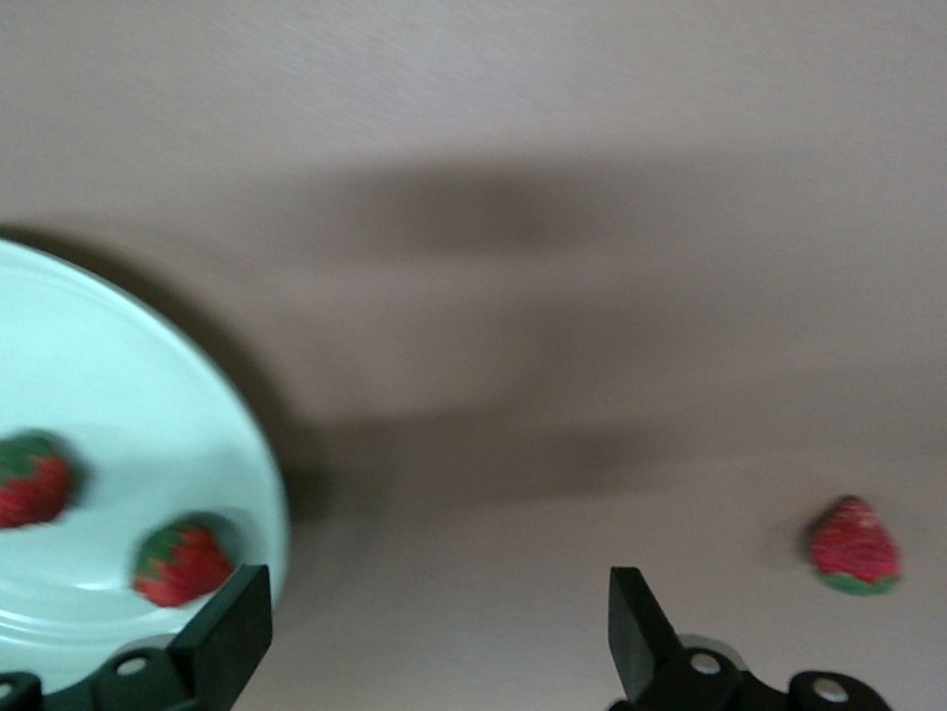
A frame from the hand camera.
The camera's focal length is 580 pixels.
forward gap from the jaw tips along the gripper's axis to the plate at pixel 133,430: 5.4 cm
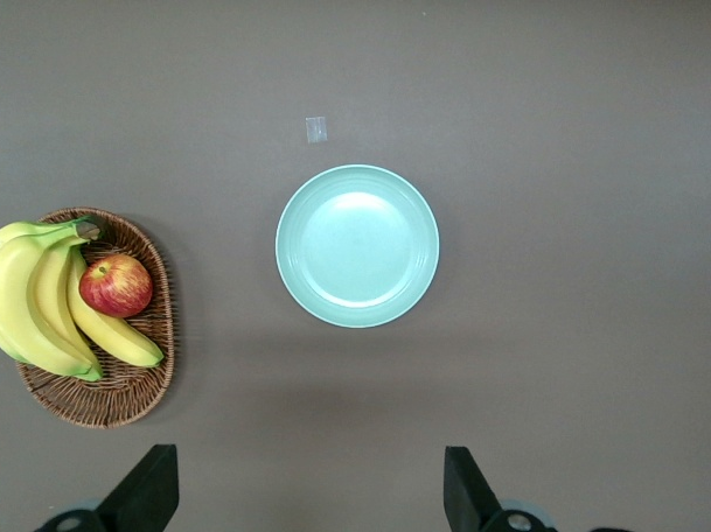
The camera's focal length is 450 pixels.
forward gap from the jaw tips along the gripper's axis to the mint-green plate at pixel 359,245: 41.2 cm
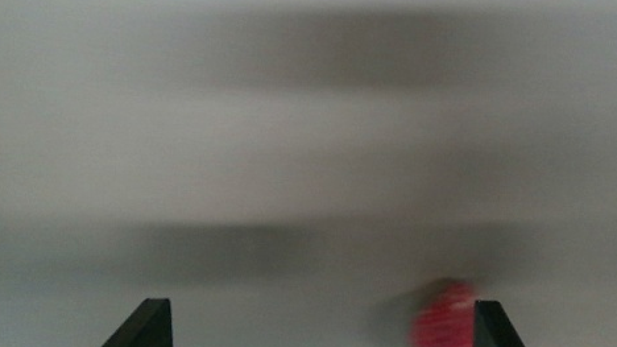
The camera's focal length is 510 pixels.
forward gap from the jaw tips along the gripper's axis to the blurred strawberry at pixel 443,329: 3.9 cm
